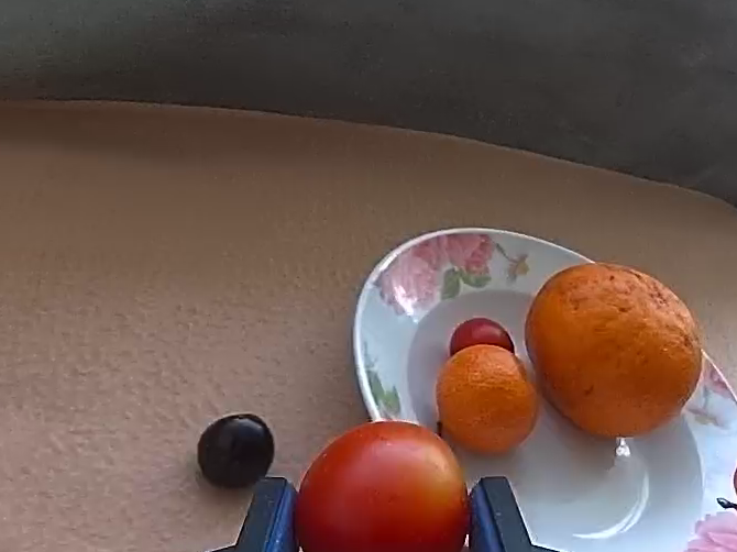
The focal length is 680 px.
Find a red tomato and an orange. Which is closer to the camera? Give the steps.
Red tomato: at (382, 517), depth ~ 10.6 cm
Orange: at (614, 343), depth ~ 22.8 cm
Compare the depths: 10.6 < 22.8
Answer: red tomato
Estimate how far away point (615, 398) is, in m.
0.232
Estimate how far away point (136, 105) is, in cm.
30.0
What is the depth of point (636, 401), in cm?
23.1
